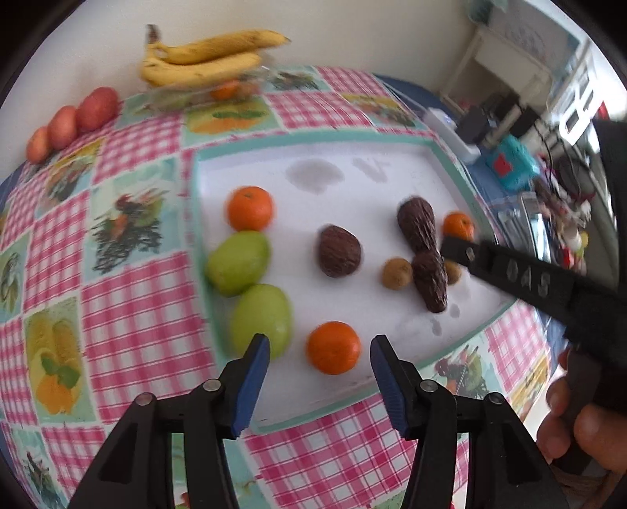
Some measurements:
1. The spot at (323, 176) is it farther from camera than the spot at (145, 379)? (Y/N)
Y
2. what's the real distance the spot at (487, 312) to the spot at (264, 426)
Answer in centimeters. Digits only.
24.2
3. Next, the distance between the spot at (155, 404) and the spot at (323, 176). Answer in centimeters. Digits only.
22.6
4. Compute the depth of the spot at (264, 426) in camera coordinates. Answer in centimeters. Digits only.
14.0
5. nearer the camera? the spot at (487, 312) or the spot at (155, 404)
spot at (155, 404)
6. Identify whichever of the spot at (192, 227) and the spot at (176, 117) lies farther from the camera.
spot at (176, 117)
